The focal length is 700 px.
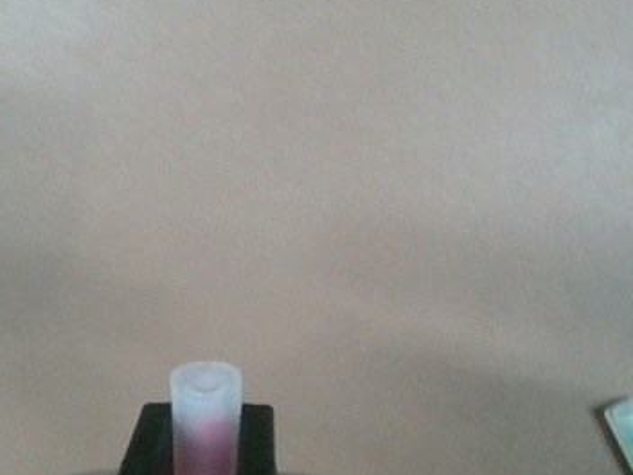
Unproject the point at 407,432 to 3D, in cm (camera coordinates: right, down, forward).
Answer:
(3.9, 8.6, 31.6)

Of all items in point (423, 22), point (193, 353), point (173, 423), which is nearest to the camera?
point (173, 423)

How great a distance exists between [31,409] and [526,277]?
0.23 meters

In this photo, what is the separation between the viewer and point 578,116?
0.29 meters

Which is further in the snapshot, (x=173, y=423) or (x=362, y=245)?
(x=362, y=245)

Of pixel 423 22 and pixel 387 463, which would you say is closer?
pixel 423 22

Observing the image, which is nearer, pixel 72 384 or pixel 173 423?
pixel 173 423

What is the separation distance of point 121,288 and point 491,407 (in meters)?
0.17

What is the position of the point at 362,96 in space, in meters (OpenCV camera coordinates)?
(0.019, -0.059, 0.291)

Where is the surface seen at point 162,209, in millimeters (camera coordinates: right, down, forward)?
(-67, -12, 297)

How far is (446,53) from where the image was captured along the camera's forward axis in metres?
0.29

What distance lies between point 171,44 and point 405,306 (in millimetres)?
150

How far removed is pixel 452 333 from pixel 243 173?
0.371ft

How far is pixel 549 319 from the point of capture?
1.012 ft

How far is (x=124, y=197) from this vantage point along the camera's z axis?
295 mm

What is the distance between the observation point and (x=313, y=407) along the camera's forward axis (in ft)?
1.03

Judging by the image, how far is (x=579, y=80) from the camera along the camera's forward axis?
29.2 centimetres

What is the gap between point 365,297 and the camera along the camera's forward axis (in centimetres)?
30.5

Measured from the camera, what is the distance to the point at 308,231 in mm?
300

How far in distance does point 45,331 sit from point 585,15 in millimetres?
265

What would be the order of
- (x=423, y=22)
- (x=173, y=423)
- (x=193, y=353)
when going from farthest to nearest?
(x=193, y=353) → (x=423, y=22) → (x=173, y=423)

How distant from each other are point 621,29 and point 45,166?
0.806ft

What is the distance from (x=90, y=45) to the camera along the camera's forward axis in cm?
28.4
